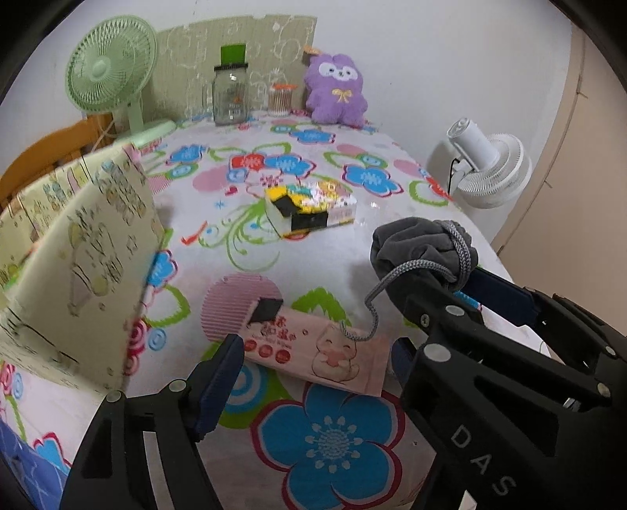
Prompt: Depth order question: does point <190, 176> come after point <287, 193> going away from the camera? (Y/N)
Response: Y

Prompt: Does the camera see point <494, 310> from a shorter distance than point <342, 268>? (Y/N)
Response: Y

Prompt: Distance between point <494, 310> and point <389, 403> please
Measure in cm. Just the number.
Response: 8.2

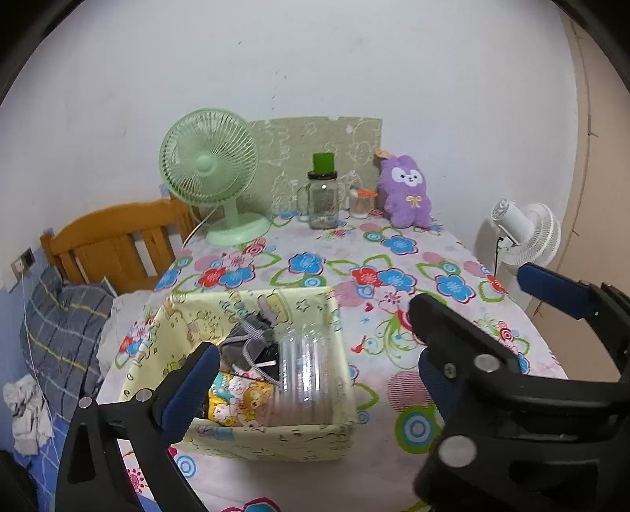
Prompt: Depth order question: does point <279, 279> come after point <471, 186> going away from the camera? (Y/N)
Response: N

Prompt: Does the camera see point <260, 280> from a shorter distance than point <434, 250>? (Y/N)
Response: Y

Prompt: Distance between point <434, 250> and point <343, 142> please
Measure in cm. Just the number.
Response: 38.5

